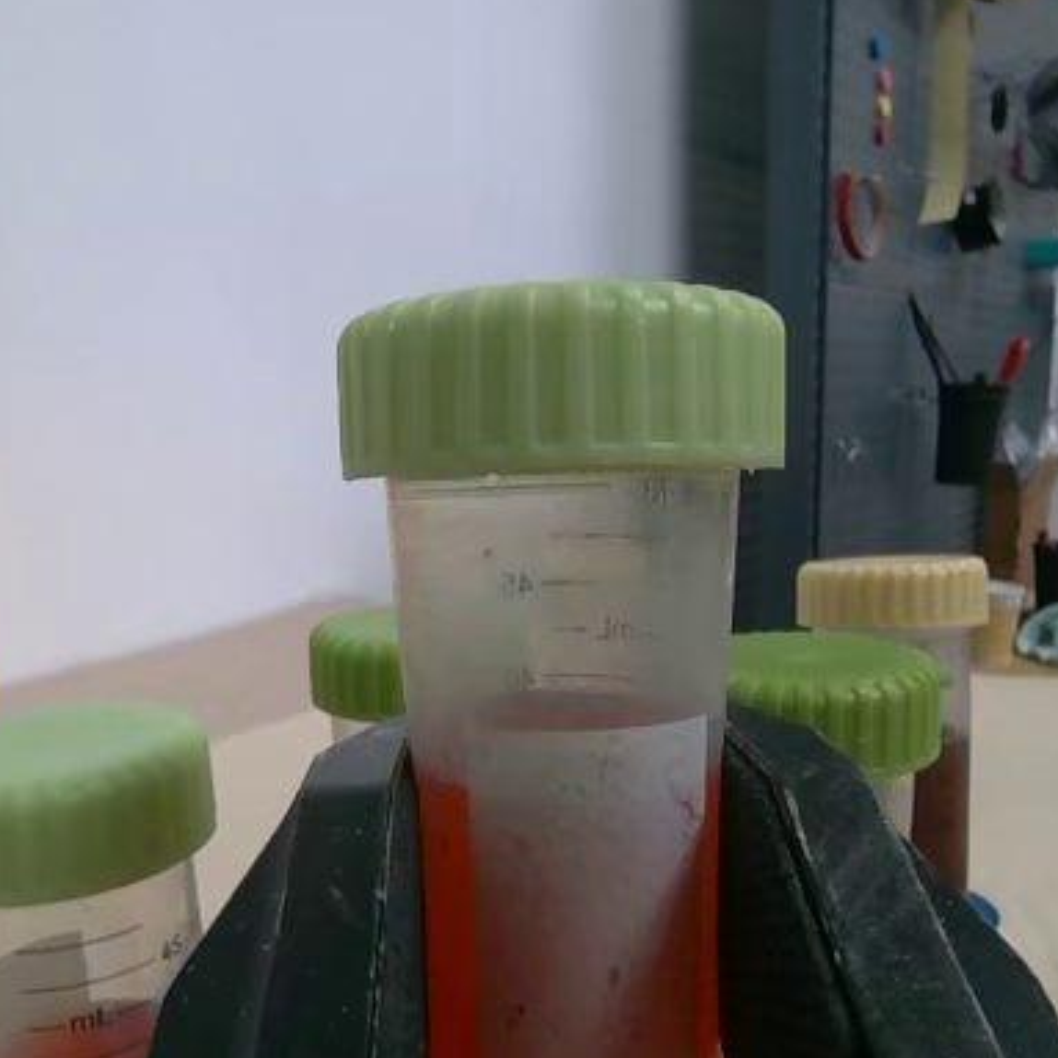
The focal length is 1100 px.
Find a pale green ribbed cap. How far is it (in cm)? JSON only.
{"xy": [529, 377], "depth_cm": 7.1}
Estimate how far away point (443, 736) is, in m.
0.082
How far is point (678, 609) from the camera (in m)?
0.078
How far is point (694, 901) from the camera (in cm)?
8.2
